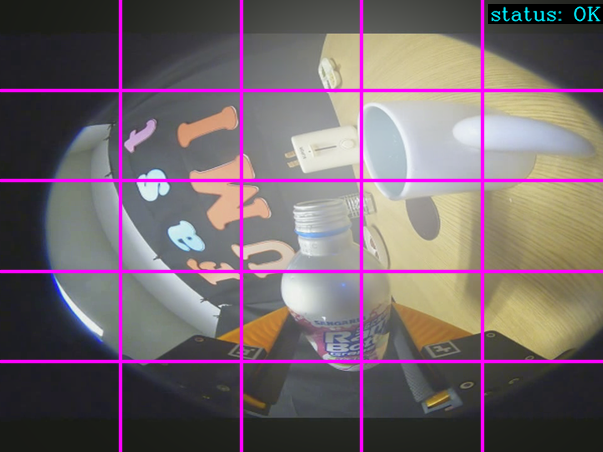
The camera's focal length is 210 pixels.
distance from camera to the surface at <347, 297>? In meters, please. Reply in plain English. It's about 0.092 m away.
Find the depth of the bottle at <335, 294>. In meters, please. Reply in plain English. The depth is 0.093 m.
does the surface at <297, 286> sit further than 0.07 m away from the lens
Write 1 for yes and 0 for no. 1
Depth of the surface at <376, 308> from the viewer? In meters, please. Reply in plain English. It's 0.095 m away.
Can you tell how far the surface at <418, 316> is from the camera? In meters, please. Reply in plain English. That's 0.098 m.
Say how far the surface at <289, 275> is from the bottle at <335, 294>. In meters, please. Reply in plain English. About 0.028 m.
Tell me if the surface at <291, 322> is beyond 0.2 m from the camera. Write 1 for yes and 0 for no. 0
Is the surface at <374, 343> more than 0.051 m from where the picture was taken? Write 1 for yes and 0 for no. 1
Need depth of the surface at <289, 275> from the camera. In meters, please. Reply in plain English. The camera is 0.107 m from the surface at <289, 275>.
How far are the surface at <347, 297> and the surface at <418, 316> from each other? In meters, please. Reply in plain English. approx 0.052 m
